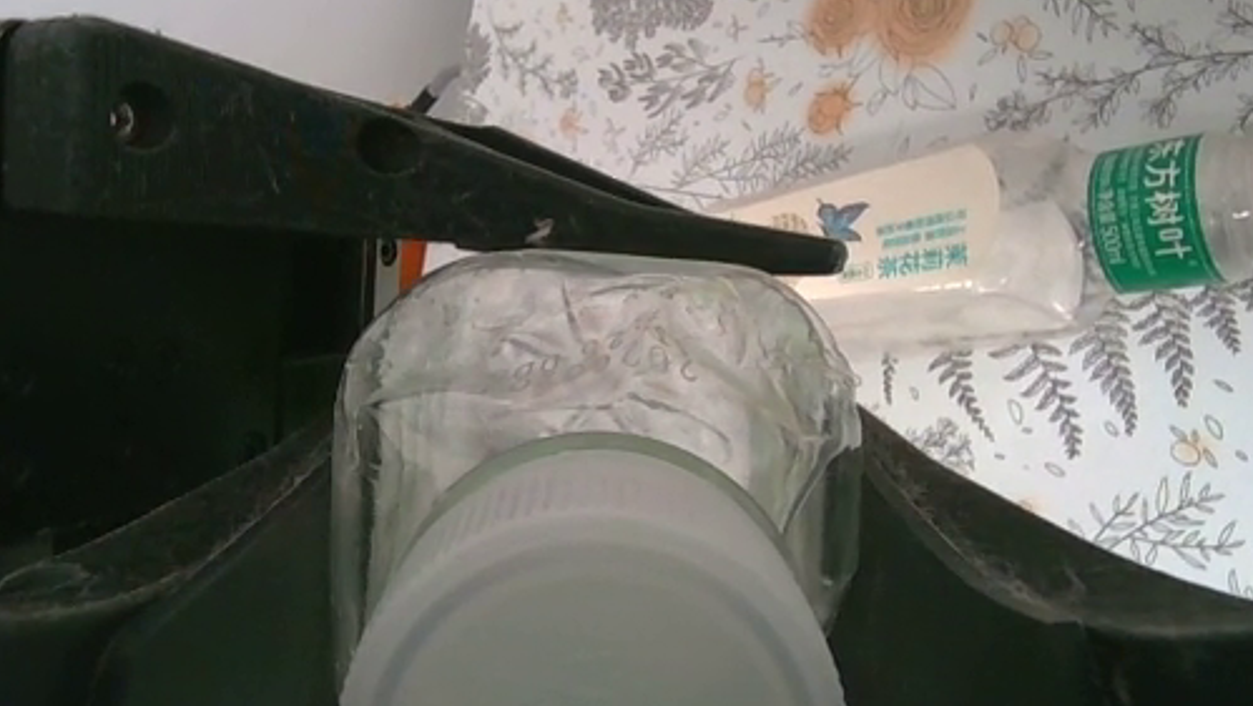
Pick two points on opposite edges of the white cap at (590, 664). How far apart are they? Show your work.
True span ≈ 3.7 cm
Edge pixels: (352, 664), (832, 664)
Span in pixels = 832 - 352 = 480 px
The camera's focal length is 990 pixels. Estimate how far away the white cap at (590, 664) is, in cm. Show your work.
Depth = focal length · true span / span in pixels = 990 · 3.7 / 480 = 7.6 cm
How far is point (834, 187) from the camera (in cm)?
32.5
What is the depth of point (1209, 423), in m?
0.280
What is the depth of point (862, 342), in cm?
38.1
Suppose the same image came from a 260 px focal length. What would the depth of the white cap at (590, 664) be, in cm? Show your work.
Depth = focal length · true span / span in pixels = 260 · 3.7 / 480 = 2.0 cm
